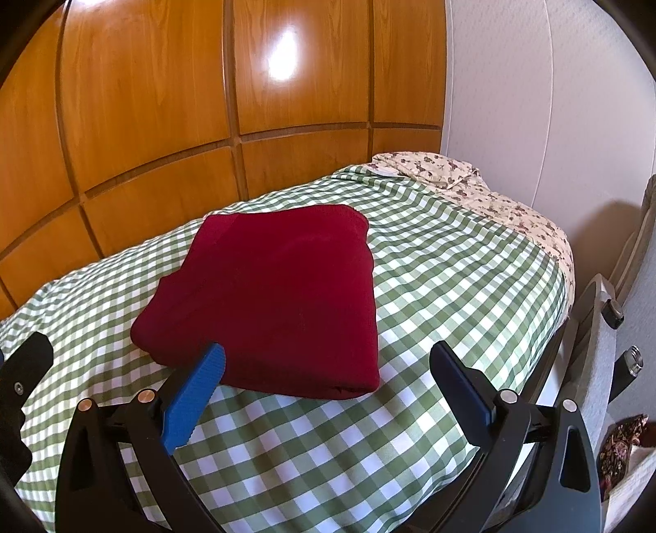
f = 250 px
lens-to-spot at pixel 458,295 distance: 28 cm
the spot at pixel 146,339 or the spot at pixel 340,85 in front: the spot at pixel 146,339
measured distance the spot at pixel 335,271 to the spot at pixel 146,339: 18 cm
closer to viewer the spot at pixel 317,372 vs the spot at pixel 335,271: the spot at pixel 317,372
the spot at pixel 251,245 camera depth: 26 cm
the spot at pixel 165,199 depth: 45 cm
